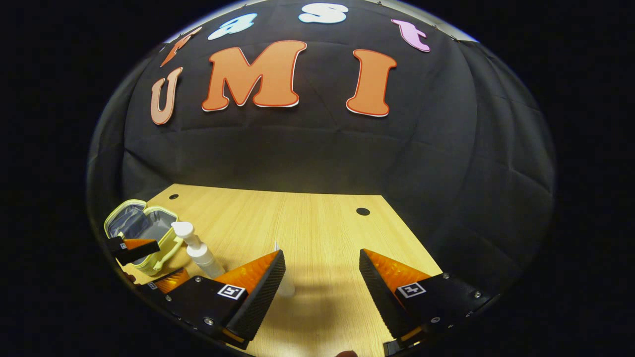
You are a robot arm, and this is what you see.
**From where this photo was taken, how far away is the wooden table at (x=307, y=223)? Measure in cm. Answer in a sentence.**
The estimated depth of the wooden table at (x=307, y=223) from the camera is 47.4 cm.

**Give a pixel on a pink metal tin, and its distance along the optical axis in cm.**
I can't answer that: there isn't a pink metal tin in the photo.

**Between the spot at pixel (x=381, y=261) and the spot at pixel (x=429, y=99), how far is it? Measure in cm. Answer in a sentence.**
Going straight from the spot at pixel (x=429, y=99) to the spot at pixel (x=381, y=261) covers 68.2 cm.

